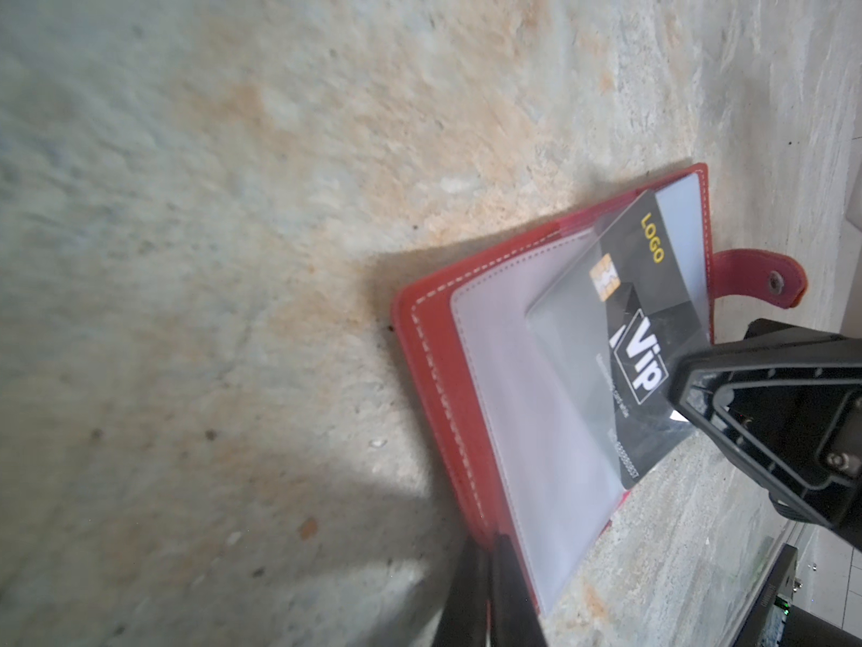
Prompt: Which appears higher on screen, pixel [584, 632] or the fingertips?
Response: the fingertips

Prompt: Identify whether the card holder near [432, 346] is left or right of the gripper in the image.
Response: left

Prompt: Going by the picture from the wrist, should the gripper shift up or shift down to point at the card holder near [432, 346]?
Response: up

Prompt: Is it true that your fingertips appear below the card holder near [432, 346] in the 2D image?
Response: yes

